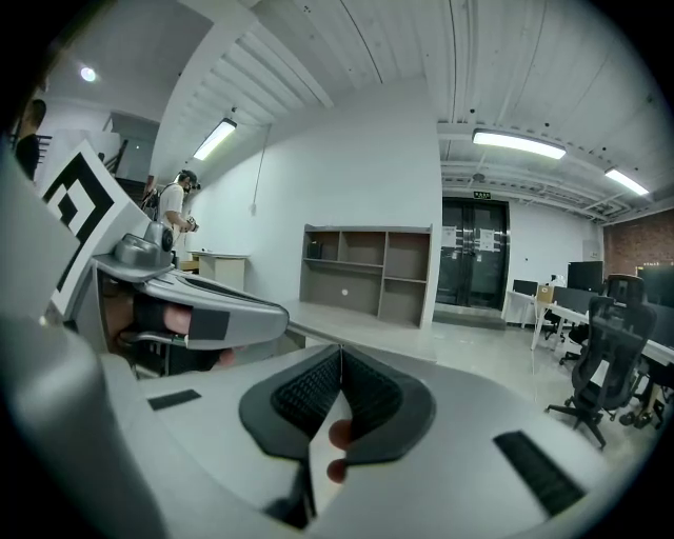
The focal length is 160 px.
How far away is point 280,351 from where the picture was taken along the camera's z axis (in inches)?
38.68

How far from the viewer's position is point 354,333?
73.5 centimetres

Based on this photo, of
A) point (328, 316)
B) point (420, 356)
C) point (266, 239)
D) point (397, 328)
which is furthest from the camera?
point (266, 239)

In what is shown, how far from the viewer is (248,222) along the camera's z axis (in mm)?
1734

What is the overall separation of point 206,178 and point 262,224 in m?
2.718

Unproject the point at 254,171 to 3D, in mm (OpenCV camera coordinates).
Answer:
(-1111, -1247, 1719)

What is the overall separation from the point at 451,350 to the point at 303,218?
2351 millimetres

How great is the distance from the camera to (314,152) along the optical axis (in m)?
1.300

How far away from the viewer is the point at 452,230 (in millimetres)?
2991

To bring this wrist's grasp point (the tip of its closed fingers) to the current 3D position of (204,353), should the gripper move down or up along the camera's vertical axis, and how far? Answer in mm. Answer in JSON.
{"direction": "down", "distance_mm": 24}

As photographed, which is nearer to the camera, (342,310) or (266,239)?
(342,310)

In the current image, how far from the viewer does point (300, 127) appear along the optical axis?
139.8 cm

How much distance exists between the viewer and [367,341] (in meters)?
0.658

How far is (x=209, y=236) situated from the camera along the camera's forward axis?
231.8 cm

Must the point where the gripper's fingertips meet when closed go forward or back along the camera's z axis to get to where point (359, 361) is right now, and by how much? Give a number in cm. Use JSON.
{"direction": "back", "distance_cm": 2.0}

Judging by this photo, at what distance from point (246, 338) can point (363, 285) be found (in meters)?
1.020

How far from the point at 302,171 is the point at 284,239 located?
68.0 centimetres

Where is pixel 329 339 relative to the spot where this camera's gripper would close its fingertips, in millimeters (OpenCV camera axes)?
(-49, 298, 631)

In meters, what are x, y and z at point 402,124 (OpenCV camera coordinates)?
(0.487, -1.123, 0.951)

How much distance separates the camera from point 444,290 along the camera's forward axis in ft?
10.161

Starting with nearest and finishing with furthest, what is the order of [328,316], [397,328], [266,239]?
1. [397,328]
2. [328,316]
3. [266,239]

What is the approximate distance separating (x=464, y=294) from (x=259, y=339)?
12.800ft

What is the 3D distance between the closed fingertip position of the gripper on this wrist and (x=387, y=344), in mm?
637

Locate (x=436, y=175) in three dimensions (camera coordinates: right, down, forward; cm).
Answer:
(63.5, -61.4, 87.5)

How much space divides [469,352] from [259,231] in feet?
9.736

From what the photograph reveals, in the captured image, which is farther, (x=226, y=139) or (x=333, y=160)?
(x=226, y=139)

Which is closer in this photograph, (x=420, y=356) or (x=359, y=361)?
(x=359, y=361)
